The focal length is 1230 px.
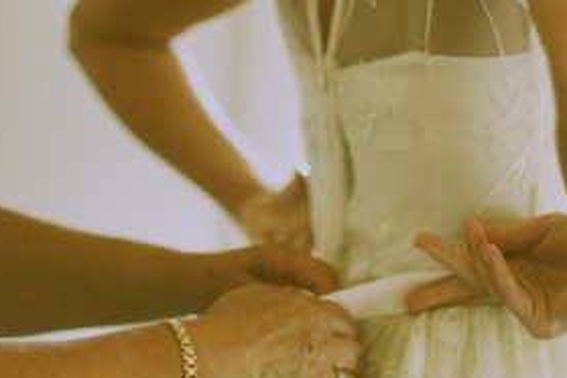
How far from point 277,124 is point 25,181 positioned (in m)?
0.31

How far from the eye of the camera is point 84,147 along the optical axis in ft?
4.91

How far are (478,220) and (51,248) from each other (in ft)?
1.38

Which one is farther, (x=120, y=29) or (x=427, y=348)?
(x=120, y=29)

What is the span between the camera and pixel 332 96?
0.95 metres

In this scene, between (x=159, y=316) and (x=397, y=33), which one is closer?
(x=397, y=33)

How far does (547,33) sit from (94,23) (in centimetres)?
59

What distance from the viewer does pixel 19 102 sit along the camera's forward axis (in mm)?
1485

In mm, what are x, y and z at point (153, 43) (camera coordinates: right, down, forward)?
(-127, -142, 1213)

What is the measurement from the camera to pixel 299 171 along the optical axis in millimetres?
1151

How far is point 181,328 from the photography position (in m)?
0.82

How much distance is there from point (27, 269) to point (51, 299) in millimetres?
35

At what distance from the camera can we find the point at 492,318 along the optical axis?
0.92 metres

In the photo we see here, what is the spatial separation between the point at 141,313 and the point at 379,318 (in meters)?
0.27

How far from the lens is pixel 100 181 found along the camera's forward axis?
1500 mm

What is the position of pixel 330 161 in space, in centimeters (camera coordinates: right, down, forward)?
(4, -2, 98)

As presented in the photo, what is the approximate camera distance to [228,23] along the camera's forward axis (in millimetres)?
1489

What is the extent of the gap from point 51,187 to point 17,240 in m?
0.38

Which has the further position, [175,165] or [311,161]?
[175,165]

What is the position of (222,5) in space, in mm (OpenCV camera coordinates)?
(-58, -177, 1194)

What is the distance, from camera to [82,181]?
150cm
